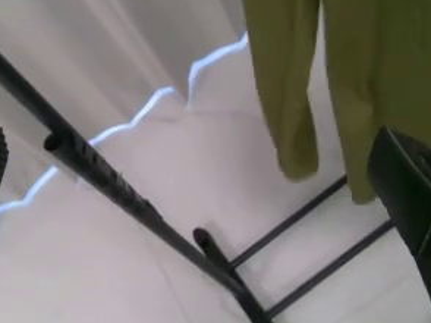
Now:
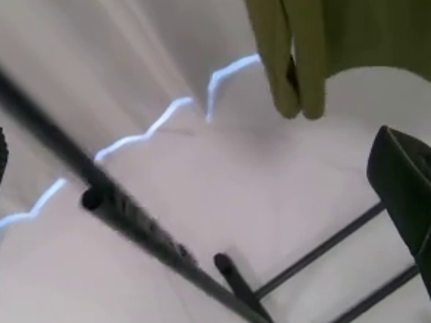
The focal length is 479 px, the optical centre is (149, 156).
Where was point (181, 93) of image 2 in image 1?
[163, 83]
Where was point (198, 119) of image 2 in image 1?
[179, 107]
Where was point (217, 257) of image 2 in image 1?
[196, 231]
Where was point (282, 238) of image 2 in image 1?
[257, 212]
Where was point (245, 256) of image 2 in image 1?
[222, 229]
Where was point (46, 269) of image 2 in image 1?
[39, 252]
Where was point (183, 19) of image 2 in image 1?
[162, 13]
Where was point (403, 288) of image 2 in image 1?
[370, 248]
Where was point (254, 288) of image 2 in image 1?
[230, 258]
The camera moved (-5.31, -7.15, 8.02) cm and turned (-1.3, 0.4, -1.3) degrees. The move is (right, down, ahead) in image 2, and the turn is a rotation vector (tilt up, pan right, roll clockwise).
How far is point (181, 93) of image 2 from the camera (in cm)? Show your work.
Match in image 1: (163, 83)
Lens distortion: small
Without the rotation = (163, 83) rotated by (1.3, -0.4, 1.3) degrees = (161, 72)
Parallax in y = 72 - 93 = -21 px
Pixels from centre = 72 - 156 = -84 px
Depth = (focal length * move down - pixels from centre * move ahead) / parallax = (479 * (-7.15) - (-84) * 8.02) / (-21) = (-3424.85 - (-673.68)) / (-21) = -2751.17 / (-21) = 131.0 cm
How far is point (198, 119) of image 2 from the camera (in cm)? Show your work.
Match in image 1: (179, 107)
Lens distortion: small
Without the rotation = (179, 107) rotated by (1.3, -0.4, 1.3) degrees = (177, 97)
Parallax in y = 97 - 119 = -22 px
Pixels from centre = 97 - 156 = -59 px
Depth = (focal length * move down - pixels from centre * move ahead) / parallax = (479 * (-7.15) - (-59) * 8.02) / (-22) = (-3424.85 - (-473.18)) / (-22) = -2951.67 / (-22) = 134.2 cm
